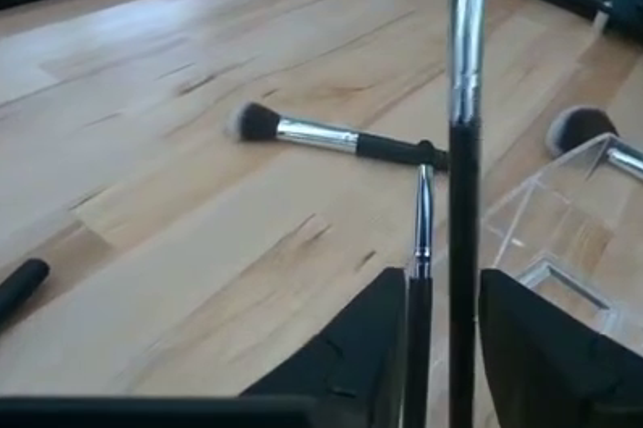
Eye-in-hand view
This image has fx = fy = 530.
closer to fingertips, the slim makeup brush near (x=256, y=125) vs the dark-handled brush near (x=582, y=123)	slim makeup brush
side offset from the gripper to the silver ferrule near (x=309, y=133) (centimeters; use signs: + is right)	-6.3
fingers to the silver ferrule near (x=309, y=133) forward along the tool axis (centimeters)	20.6
